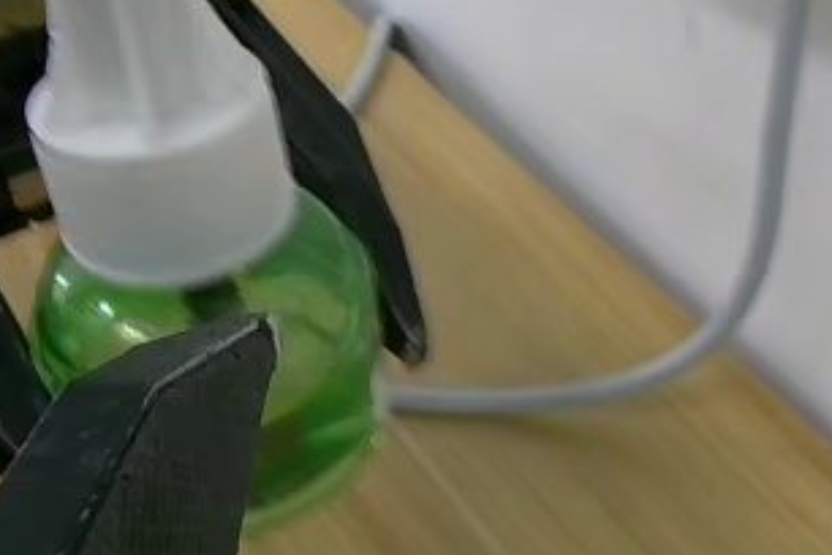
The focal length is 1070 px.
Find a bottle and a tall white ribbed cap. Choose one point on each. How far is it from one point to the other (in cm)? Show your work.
Bottle: at (188, 229), depth ≈ 12.0 cm
Tall white ribbed cap: at (153, 110), depth ≈ 11.4 cm
Gap across the image ≈ 1.3 cm
Depth gap = 12.0 - 11.4 = 0.6 cm
Straight-line distance = sqrt(gap across the image^2 + depth gap^2) = sqrt(1.3^2 + 0.6^2) = 1.4 cm
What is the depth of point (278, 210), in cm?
12.8
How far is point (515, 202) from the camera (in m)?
0.391
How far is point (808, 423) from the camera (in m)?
0.340
